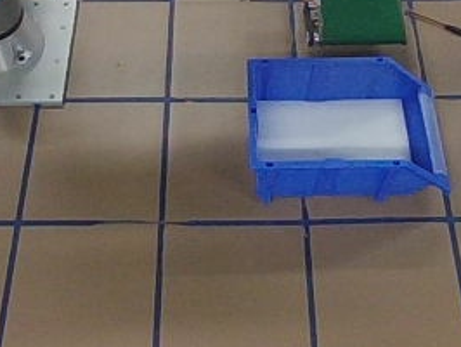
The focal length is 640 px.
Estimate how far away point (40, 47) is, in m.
1.208
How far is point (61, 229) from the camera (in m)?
1.058
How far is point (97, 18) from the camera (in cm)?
127.7
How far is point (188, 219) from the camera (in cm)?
106.4
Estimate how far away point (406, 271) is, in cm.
101.8
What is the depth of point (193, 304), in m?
0.998
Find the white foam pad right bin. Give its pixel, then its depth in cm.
(285, 129), 111.3 cm
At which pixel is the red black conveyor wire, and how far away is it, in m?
(454, 30), 1.256 m
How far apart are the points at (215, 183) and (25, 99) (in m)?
0.390
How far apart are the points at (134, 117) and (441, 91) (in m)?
0.567
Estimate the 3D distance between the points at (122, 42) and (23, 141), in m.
0.271
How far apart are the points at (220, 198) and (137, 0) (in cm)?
46.8
